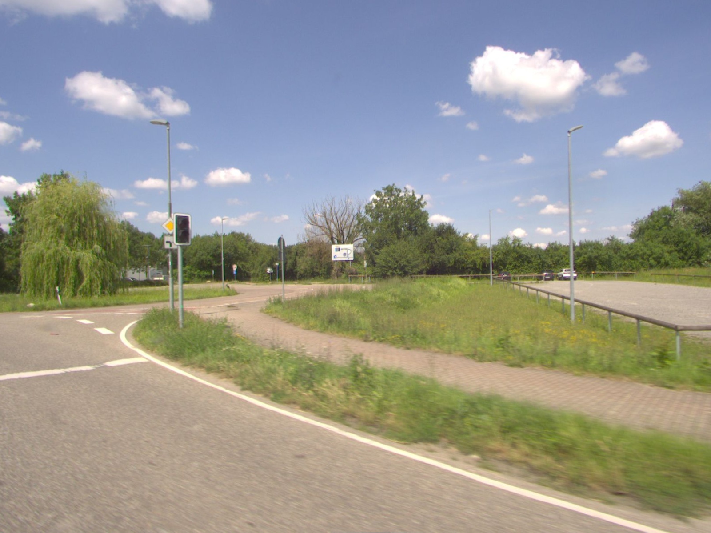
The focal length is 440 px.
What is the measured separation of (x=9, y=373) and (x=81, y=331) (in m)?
5.42

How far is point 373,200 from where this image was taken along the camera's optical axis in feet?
243

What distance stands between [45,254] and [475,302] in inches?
1209

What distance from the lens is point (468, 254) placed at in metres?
64.7

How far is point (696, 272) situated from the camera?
1968 inches

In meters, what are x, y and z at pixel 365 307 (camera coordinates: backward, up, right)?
(-21.50, -1.94, 0.54)

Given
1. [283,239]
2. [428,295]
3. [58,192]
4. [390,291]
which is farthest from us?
[58,192]

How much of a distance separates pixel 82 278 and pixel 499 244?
175 feet

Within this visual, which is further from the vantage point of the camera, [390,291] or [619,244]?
[619,244]

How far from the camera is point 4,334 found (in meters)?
11.6

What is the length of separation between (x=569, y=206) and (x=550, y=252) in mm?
49106

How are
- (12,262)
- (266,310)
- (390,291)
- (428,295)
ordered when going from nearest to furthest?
(266,310) < (390,291) < (428,295) < (12,262)

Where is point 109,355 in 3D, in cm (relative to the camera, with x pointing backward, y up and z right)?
(-857, -163, -470)

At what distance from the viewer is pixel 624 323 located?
17.8 meters

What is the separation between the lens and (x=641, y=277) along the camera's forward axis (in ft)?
165

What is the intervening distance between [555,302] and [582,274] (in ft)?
129

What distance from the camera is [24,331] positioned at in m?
12.0

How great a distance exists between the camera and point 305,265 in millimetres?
79228

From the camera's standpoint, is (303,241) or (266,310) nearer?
(266,310)

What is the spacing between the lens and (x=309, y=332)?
1232 cm

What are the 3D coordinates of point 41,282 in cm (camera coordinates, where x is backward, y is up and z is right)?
(-3289, -111, -2277)

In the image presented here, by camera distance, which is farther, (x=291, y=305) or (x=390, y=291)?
(x=390, y=291)

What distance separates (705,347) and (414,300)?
14.9m
